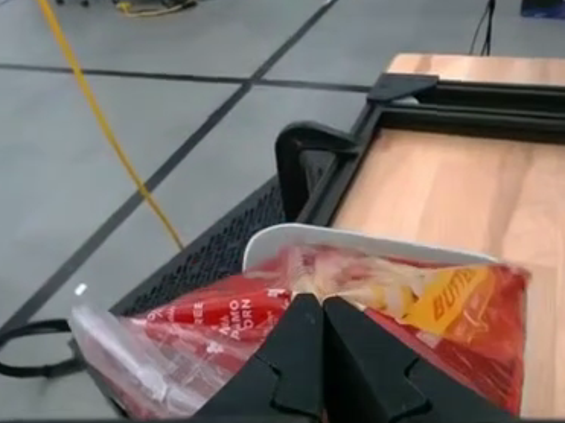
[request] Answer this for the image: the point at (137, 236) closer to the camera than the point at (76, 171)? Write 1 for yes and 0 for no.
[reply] 1
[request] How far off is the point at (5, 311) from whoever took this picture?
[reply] 1.52 m.
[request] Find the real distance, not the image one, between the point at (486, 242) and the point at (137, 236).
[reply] 1.52 m.
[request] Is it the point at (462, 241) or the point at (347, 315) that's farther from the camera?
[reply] The point at (462, 241).
